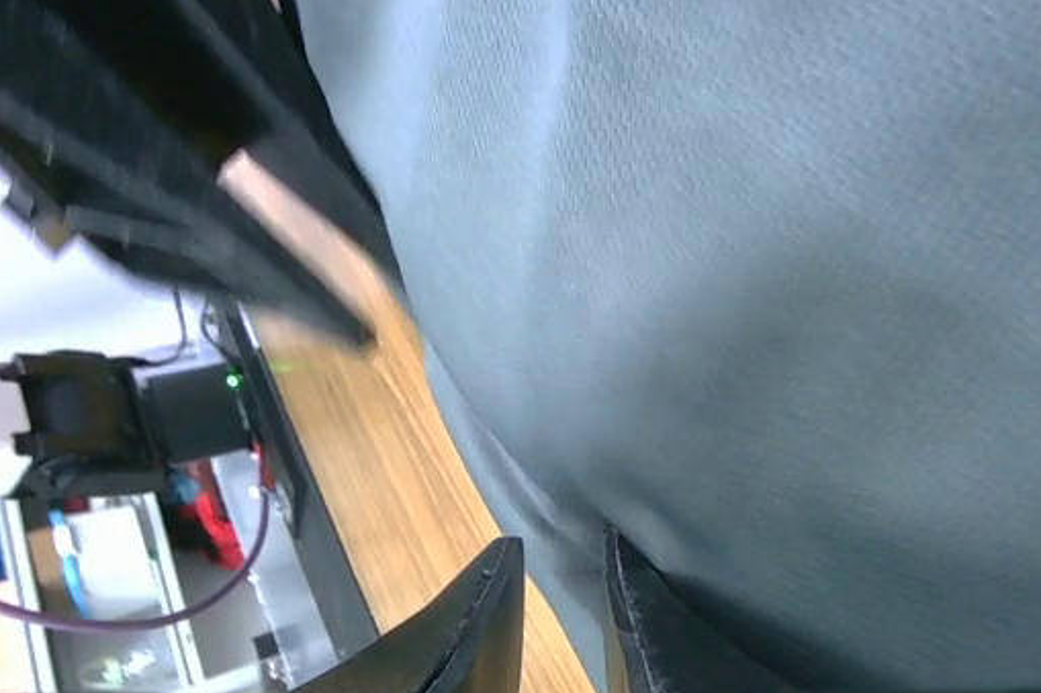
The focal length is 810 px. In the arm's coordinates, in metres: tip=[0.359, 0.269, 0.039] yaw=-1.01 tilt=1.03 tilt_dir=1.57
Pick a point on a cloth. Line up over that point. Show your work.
Cloth: at (853, 258)
Spot straight below the gripper: (590, 540)
Gap right in the image ~ 0.055 m
Gap up in the image ~ 0.060 m
Image right, in the arm's axes = (cos(yaw), sin(yaw)) = (cos(-1.01), sin(-1.01)) = (0.532, -0.847)
Image up, in the arm's axes = (-sin(yaw), cos(yaw)) = (0.847, 0.532)
Move = gap right * image right + gap up * image up = 0.055 * (0.532, -0.847) + 0.060 * (0.847, 0.532) = (0.080, -0.015) m
Target = tip + move = (0.359, 0.269) + (0.080, -0.015) = (0.439, 0.254) m
Distance to move = sqrt(0.080**2 + (-0.015)**2) = 0.081 m
Lined up to begin with (within 0.02 m)? 0.081 >= 0.02, so no
